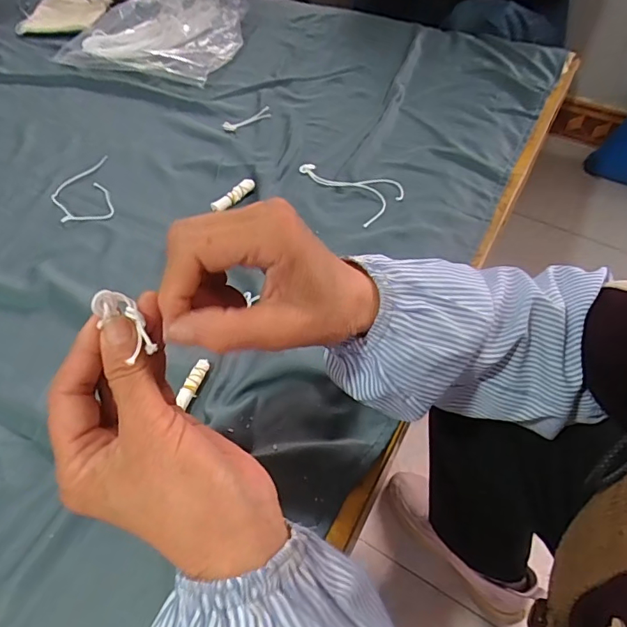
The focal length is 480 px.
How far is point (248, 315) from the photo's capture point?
0.233 m

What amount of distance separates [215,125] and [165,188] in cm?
16.4

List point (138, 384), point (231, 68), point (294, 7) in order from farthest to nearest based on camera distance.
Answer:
point (294, 7) > point (231, 68) > point (138, 384)

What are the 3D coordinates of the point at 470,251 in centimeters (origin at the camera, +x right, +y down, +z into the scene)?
(18.8, -7.5, 57.2)

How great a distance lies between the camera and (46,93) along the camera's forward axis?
800 mm

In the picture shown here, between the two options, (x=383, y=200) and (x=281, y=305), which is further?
(x=383, y=200)

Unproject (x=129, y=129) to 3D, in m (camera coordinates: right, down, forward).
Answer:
(-0.277, -0.277, 0.720)

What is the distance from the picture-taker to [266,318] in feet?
0.779

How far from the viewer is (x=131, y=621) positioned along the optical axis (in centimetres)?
31.3

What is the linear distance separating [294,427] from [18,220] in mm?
447

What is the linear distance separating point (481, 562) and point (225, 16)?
3.521 ft

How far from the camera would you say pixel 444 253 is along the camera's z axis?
568 millimetres

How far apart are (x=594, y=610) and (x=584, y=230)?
1.309m

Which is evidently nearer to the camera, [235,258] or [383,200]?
[235,258]

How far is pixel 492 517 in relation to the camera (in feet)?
2.094

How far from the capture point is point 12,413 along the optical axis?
424mm

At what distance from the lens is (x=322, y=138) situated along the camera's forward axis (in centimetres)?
72.2

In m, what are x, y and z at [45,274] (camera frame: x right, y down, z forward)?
(-0.302, -0.044, 0.539)

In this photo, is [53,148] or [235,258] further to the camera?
[53,148]

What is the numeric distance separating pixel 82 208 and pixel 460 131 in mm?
544

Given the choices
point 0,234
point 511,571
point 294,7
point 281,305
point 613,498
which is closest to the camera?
point 281,305

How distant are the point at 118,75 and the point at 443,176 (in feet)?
1.894

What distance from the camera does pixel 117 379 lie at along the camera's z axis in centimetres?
22.2
